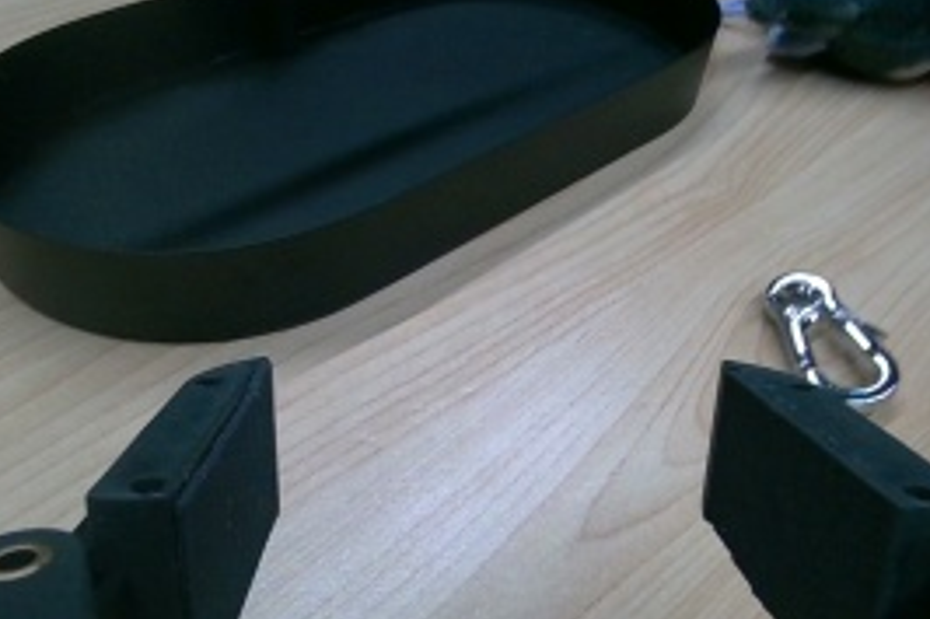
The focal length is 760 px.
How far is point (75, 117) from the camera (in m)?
0.271
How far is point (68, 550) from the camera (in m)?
0.068
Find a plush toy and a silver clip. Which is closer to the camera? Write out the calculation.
Plush toy: pixel (900, 12), depth: about 29.8 cm
Silver clip: pixel (802, 306), depth: about 20.9 cm
Comparison: 20.9 < 29.8
Closer to the camera: silver clip
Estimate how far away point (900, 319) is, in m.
0.218
